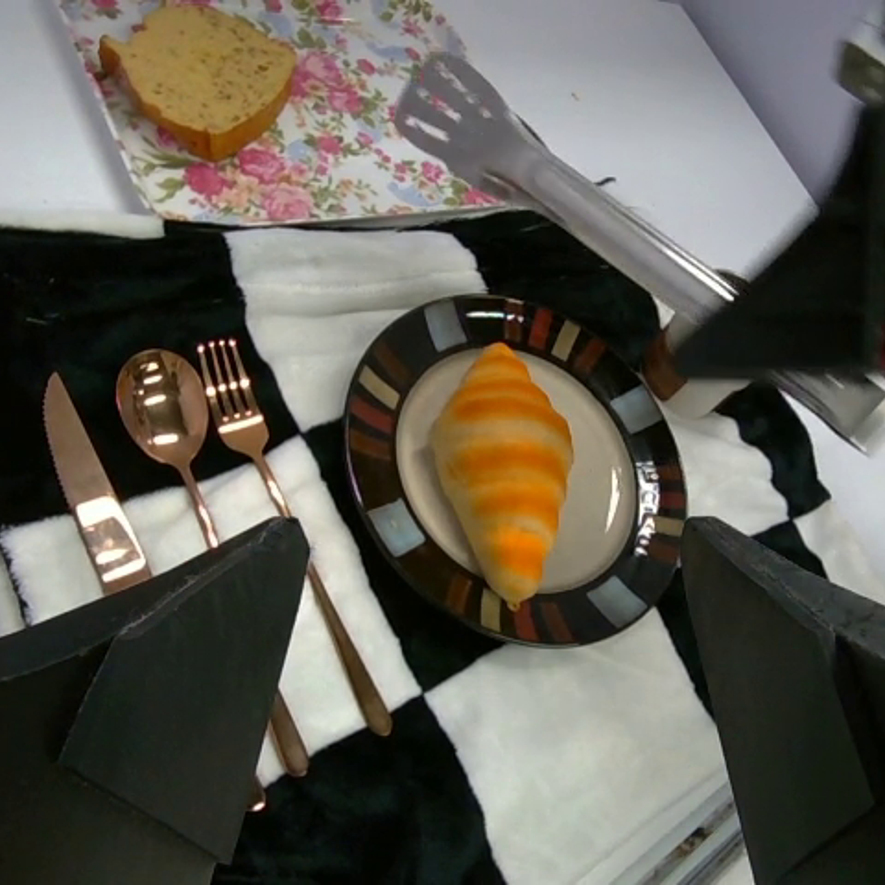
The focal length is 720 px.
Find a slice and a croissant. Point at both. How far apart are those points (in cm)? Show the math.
Slice: at (203, 72), depth ≈ 43.5 cm
Croissant: at (502, 447), depth ≈ 37.7 cm
Difference across the image ≈ 29.3 cm
Depth difference = 43.5 − 37.7 = 5.8 cm
Distance = √(difference across the image² + depth difference²) = √(29.3² + 5.8²) = 29.9 cm
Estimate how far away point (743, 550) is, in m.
0.118
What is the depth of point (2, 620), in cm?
28.0
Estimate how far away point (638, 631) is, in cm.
42.1
